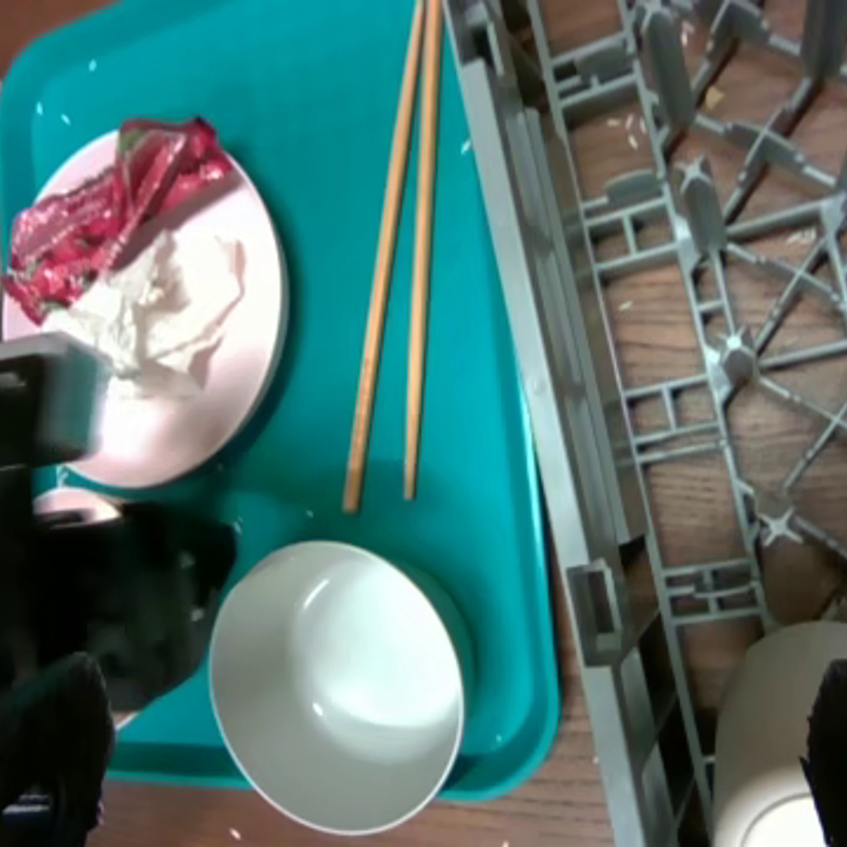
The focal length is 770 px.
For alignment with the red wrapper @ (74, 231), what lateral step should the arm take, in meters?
0.197 m left
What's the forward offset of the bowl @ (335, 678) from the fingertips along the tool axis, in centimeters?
20.1 cm
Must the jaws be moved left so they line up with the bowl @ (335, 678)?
yep
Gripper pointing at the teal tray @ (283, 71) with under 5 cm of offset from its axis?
nope
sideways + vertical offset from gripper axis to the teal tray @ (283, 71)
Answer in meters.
0.090 m left, 0.072 m up
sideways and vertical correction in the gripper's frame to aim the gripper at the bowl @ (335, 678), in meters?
0.058 m left, 0.186 m down
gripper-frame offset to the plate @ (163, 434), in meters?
0.155 m left, 0.100 m down, 0.286 m forward
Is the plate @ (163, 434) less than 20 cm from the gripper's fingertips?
nope
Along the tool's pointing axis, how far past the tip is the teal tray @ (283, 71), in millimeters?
350 mm
